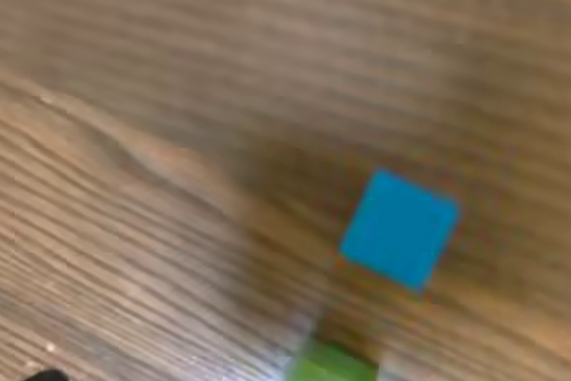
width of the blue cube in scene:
2.6 centimetres
